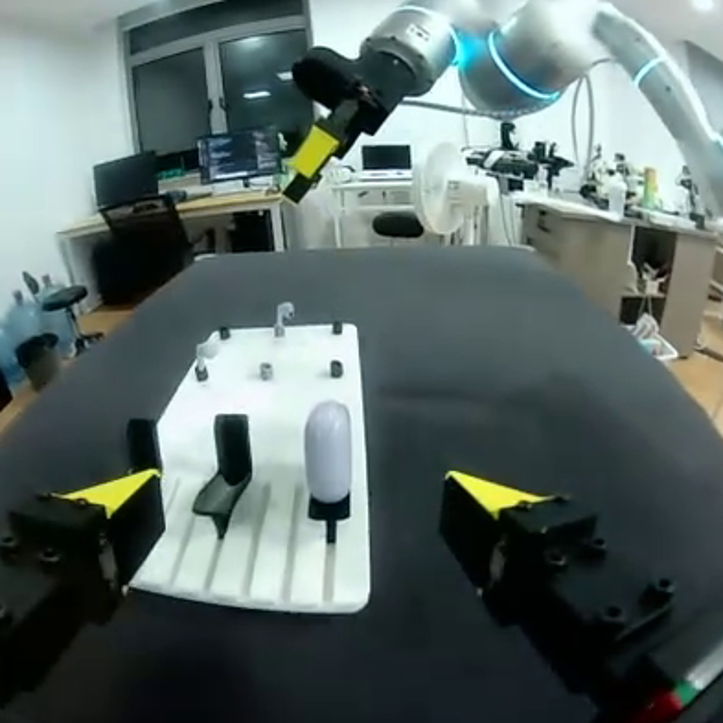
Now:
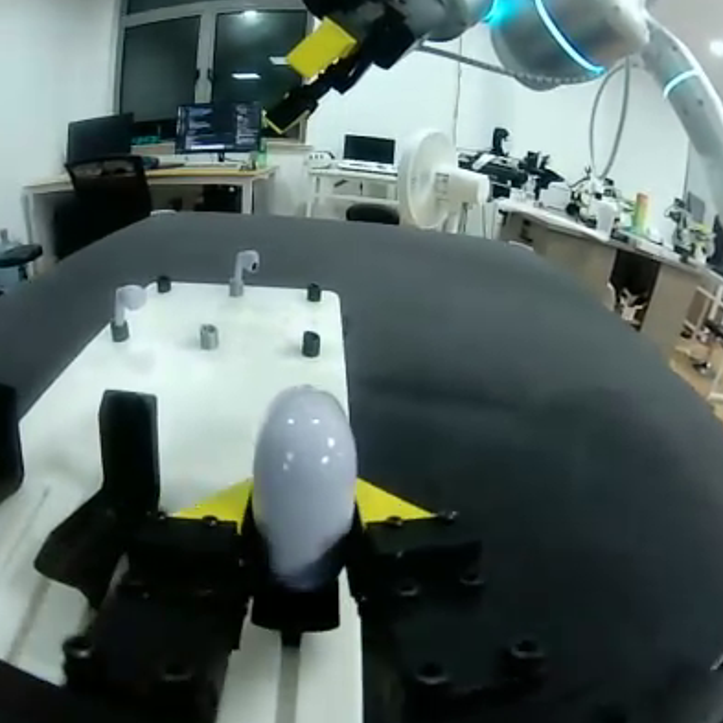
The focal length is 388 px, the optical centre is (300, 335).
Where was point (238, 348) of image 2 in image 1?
[286, 376]
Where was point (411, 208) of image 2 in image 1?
[428, 217]
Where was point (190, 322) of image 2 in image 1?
[250, 361]
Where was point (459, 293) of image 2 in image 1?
[455, 310]
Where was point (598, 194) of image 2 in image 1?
[611, 170]
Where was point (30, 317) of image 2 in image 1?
[123, 367]
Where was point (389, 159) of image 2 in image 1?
[406, 164]
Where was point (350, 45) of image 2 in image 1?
[335, 145]
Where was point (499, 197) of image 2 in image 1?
[514, 191]
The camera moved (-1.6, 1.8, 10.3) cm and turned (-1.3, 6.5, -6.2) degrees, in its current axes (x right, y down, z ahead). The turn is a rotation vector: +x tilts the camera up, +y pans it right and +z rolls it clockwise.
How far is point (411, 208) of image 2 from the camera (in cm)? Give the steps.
Same point in image 1: (428, 217)
Lens distortion: too large to triangulate
Depth ≈ 110.8 cm
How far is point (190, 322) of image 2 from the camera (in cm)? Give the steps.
Same point in image 1: (250, 361)
Lens distortion: small
Corrected for the turn = (250, 361) rotated by (1.3, -6.5, 6.2) degrees = (202, 345)
Parallax in y = 345 − 322 = 23 px
Pixels from centre = 345 − 335 = 10 px
Depth = (focal length × move down − pixels from centre × move ahead) / parallax = (388 × 1.8 − 10 × 10.3) / 23 = (698.4 − 103) / 23 = 595.4 / 23 = 25.9 cm
